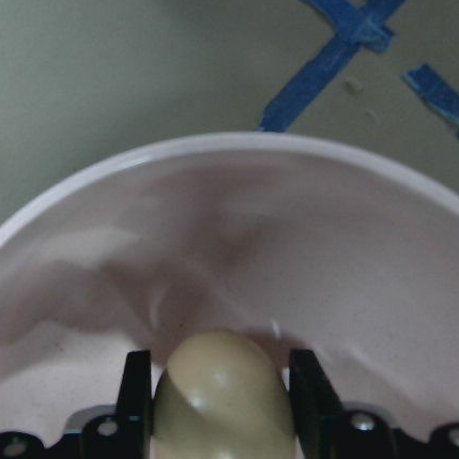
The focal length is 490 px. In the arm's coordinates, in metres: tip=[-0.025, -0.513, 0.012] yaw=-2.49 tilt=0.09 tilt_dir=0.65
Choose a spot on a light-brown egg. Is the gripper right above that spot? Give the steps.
Light-brown egg: pixel (223, 400)
Going straight down, the gripper lands at: (218, 381)
Gap right in the image ≈ 0.001 m
Gap up in the image ≈ 0.008 m (as if seen from straight overhead; perspective puts the point's pixel below the landing spot)
Image right, in the arm's axes = (cos(yaw), sin(yaw)) = (cos(-2.49), sin(-2.49)) = (-0.795, -0.606)
Image up, in the arm's axes = (-sin(yaw), cos(yaw)) = (0.606, -0.795)
Move = gap right × image right + gap up × image up = 0.001 × (-0.795, -0.606) + 0.008 × (0.606, -0.795) = (0.004, -0.007) m
New position = tip + move = (-0.025, -0.513) + (0.004, -0.007) = (-0.021, -0.520) m
Distance to move = √(0.004² + (-0.007)²) = 0.008 m
Lined up (within 0.02 m)? 0.008 < 0.02, so yes
